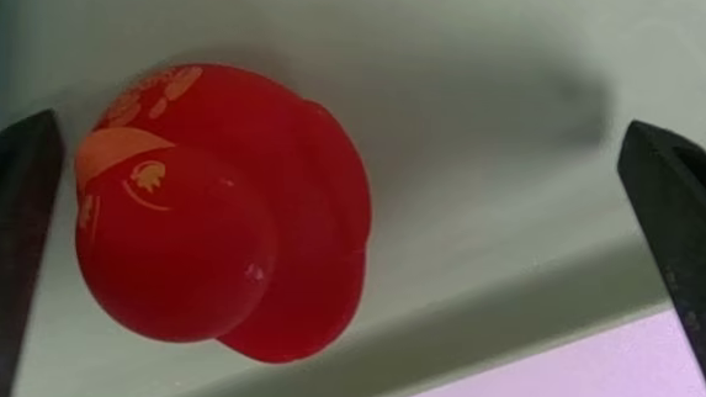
Operator: What's the camera depth reading for the spot at pixel (685,4)? A rough figure will do.
Robot: 13 cm.
Operator: Could you estimate how far the spot at pixel (495,40) is from the camera? A rough figure will do.
Robot: 13 cm.
Operator: For this image, determine the depth of the spot at pixel (178,276). A rough figure will do.
Robot: 10 cm.
Operator: Answer this for the image: the spot at pixel (542,147) closer to the camera than the spot at pixel (148,311)? (yes/no)
Robot: No.
Operator: How much distance separates the camera from the spot at pixel (462,228)? A rough figure will do.
Robot: 15 cm.
Operator: Please give distance of the spot at pixel (148,311) from the spot at pixel (685,4). A rough figure will do.
Robot: 9 cm.
Operator: i need the depth for the spot at pixel (235,263)
A rough figure will do.
Robot: 10 cm.
